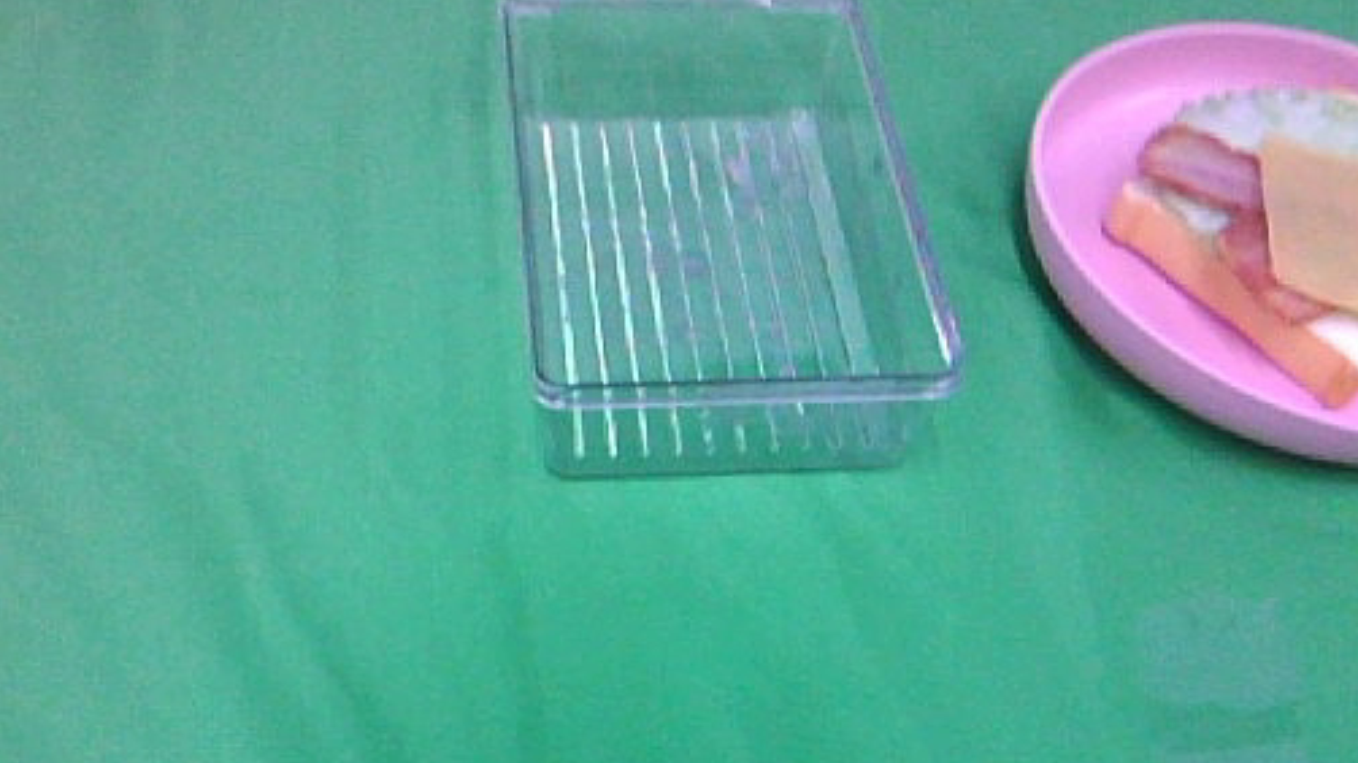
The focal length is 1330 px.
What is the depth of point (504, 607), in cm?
41.0
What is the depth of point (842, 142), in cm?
53.1
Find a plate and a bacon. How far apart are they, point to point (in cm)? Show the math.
Plate: pixel (1129, 85), depth ~ 53.7 cm
Bacon: pixel (1183, 155), depth ~ 49.8 cm
Gap in the image plane ~ 4.1 cm
Depth gap = 53.7 - 49.8 = 3.9 cm
Distance = sqrt(gap in the image plane**2 + depth gap**2) = sqrt(4.1**2 + 3.9**2) = 5.7 cm
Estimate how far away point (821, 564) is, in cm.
42.7
